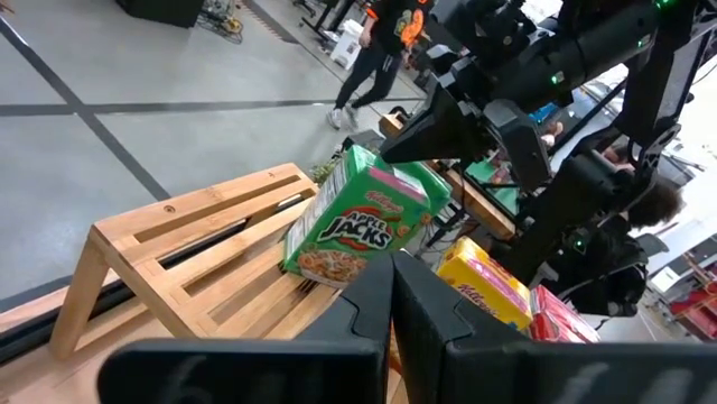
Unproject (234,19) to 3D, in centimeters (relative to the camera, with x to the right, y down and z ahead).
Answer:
(-122.4, -179.7, 349.8)

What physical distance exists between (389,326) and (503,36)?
235mm

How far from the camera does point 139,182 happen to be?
64.15 inches

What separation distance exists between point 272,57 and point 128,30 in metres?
1.527

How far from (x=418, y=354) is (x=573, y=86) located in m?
0.262

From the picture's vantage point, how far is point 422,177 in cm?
33.7

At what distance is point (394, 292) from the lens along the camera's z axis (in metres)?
0.085

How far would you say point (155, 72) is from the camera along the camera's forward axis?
7.681ft

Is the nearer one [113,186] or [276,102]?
[113,186]

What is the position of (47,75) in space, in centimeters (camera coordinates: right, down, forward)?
(-153.4, -63.2, 175.8)

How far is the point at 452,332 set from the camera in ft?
0.197

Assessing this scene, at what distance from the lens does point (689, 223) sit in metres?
4.063

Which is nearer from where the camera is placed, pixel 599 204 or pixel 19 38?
pixel 599 204

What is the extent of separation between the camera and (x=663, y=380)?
3.6 centimetres

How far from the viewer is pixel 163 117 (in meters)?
2.067

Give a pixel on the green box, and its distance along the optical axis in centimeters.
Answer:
(379,163), 29.8 centimeters

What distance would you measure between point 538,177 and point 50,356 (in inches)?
16.65
